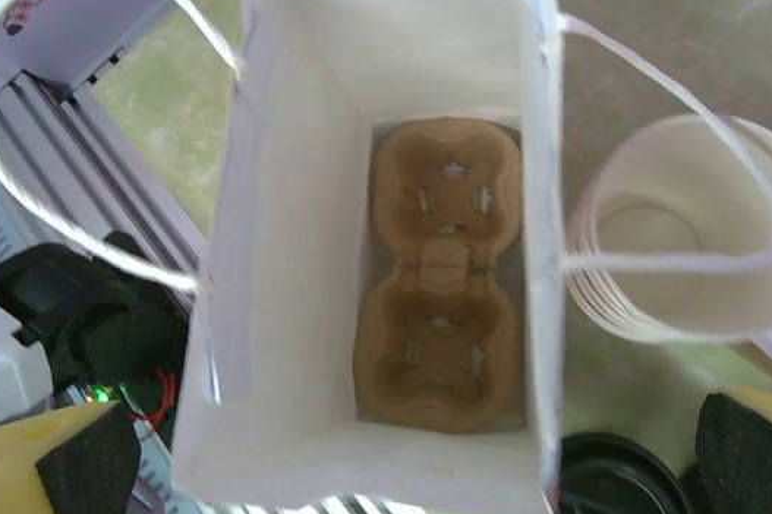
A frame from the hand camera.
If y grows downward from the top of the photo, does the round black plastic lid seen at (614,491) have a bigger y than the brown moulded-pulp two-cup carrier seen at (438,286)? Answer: yes
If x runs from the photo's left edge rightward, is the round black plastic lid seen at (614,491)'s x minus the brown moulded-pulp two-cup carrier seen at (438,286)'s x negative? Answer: no
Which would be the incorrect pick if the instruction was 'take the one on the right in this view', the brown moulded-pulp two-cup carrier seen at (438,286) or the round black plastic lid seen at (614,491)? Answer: the brown moulded-pulp two-cup carrier
